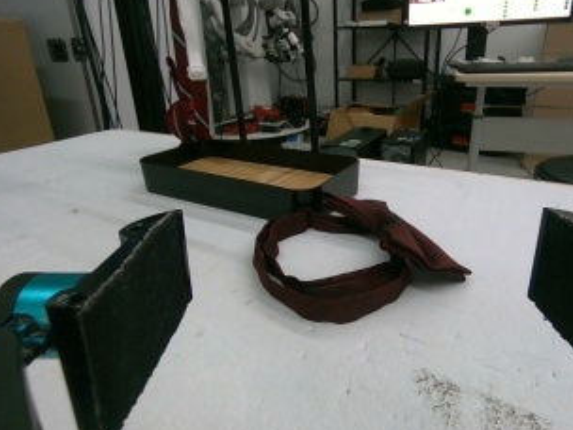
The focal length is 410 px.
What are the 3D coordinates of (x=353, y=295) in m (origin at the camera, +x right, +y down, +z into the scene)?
(0.034, 0.040, 0.205)

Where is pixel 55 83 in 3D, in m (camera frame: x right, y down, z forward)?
(-1.173, -0.669, 2.168)

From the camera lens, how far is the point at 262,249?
0.256 m

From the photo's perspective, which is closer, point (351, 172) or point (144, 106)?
point (351, 172)

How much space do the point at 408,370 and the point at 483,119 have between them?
176.6 cm

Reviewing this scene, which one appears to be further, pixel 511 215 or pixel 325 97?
pixel 325 97

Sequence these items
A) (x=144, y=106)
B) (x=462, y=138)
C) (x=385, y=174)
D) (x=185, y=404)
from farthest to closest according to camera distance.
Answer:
(x=462, y=138), (x=144, y=106), (x=385, y=174), (x=185, y=404)

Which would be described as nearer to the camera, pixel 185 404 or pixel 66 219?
pixel 185 404

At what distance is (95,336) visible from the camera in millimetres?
63

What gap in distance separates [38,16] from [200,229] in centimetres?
226.4

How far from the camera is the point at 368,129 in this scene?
1921 millimetres

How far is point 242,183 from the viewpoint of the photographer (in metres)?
0.329

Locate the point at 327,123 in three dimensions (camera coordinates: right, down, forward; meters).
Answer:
(0.296, -0.657, 2.933)

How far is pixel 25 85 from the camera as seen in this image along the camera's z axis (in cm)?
183.6

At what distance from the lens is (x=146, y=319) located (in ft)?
0.257

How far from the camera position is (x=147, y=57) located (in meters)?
1.393

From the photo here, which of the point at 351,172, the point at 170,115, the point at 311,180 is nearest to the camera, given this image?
the point at 351,172

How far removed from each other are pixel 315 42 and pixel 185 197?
3.193 meters

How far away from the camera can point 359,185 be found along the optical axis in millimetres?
389

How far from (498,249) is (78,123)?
2.320m

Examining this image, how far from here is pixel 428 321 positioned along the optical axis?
20.3 cm

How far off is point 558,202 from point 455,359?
0.734 feet

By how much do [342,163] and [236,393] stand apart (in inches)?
10.02
